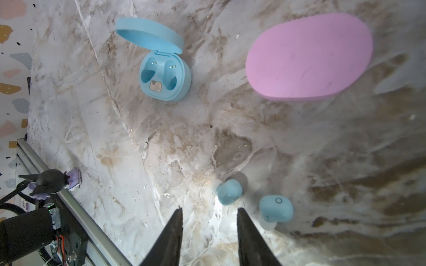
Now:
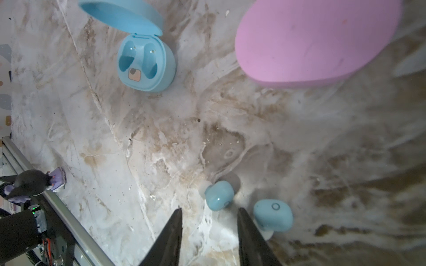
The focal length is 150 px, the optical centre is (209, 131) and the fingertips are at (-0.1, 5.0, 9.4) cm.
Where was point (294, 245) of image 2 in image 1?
[294, 235]
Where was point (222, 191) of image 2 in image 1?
[232, 188]
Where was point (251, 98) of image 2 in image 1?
[257, 108]
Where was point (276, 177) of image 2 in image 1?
[278, 176]
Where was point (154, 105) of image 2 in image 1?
[170, 112]
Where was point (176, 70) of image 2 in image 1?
[192, 83]
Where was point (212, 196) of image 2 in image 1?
[223, 193]
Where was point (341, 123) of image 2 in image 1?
[332, 131]
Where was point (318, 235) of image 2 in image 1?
[315, 226]
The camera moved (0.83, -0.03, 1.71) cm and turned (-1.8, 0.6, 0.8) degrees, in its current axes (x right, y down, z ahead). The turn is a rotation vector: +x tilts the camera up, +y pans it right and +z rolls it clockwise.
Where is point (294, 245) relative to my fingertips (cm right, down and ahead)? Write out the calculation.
Match in image 1: (294, 235)
Lens distortion: small
With the camera's turn undone = (294, 235) rotated by (1.8, -0.6, -0.8) degrees = (292, 226)
Disparity in y = 226 - 245 = -19 px
Pixels from centre = 226 - 131 = 95 px
Depth = (focal length * move down - pixels from centre * move ahead) / disparity = (150 * (-0.03) - 95 * 1.71) / (-19) = (-4.5 - 162.45) / (-19) = -166.95 / (-19) = 8.8 cm
Right of the camera ~ 5.0 cm
Down from the camera ~ 6.3 cm
Offset = (right, down, depth) - fingertips = (5.0, 6.3, 8.8) - (-0.1, 5.0, 9.4) = (5.1, 1.3, -0.6) cm
Between the fingers? no
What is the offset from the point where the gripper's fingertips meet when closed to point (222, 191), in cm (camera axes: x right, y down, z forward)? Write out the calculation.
Match in image 1: (232, 188)
Lens distortion: small
With the camera's turn undone = (232, 188) rotated by (1.8, -0.6, -0.8) degrees = (231, 182)
Disparity in x = 231 - 222 = 9 px, too small to triangulate
Estimated depth ~ 9.8 cm
Right of the camera ~ 0.9 cm
Down from the camera ~ 3.7 cm
Offset = (right, down, depth) - fingertips = (0.9, 3.7, 9.8) - (-0.1, 5.0, 9.4) = (1.0, -1.3, 0.4) cm
Between the fingers? maybe
